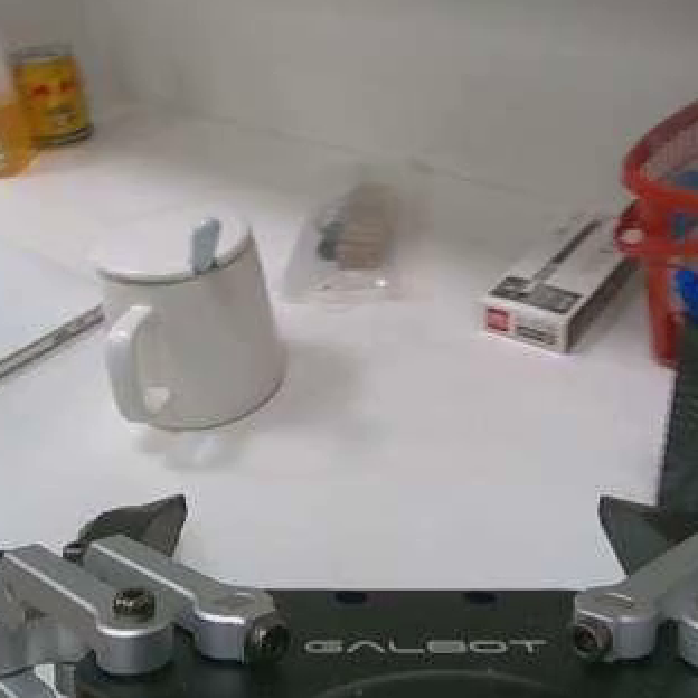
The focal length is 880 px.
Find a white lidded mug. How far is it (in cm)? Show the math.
Pixel: (189, 341)
Edges: (155, 217), (215, 426)
Apparent size = √((215 - 155)² + (426 - 217)²) = 217 px
Real size ≈ 11.8 cm
Distance from the camera = focal length · real size / apparent size = 880 · 11.8 / 217 = 47.9 cm
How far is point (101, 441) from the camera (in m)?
0.469
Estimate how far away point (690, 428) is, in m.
0.343
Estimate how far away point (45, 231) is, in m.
0.704
